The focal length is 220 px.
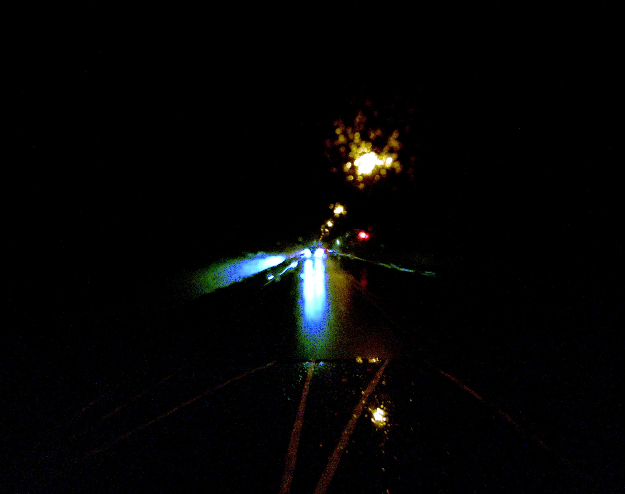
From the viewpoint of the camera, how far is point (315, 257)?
1164 inches

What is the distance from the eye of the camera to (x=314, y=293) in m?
8.05

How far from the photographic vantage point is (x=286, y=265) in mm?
18974

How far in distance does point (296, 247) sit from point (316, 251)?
396 inches

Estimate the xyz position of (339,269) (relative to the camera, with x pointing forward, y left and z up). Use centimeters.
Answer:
(1612, -189, -146)

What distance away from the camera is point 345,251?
5021 cm

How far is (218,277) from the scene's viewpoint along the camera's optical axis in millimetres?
7771

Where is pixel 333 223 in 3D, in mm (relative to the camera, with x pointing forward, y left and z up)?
(32193, -2840, 3726)

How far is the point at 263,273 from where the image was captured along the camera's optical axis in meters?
13.1

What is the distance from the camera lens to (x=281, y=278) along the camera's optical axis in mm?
12308

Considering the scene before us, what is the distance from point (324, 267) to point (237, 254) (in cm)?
900

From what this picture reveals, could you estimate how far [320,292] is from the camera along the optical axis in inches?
321

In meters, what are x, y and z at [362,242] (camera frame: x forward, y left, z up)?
(32.51, -7.21, 1.04)

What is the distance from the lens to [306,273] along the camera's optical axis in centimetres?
1460
